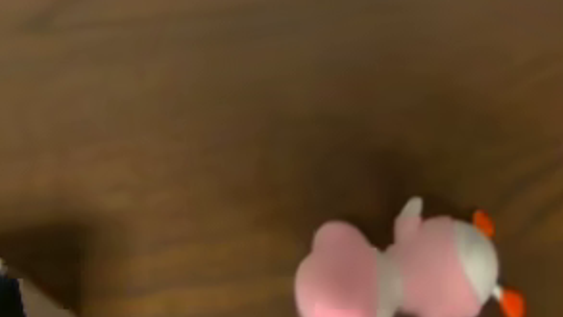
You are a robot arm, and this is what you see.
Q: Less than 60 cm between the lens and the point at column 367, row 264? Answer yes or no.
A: yes
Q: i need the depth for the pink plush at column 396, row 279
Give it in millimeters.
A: 328 mm
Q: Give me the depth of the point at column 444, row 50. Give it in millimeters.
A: 437 mm
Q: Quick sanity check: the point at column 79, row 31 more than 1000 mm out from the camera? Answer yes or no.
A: no
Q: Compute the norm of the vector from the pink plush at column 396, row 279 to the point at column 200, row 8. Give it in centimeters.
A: 25.8 cm
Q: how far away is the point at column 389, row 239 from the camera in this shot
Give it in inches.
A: 14.8 in
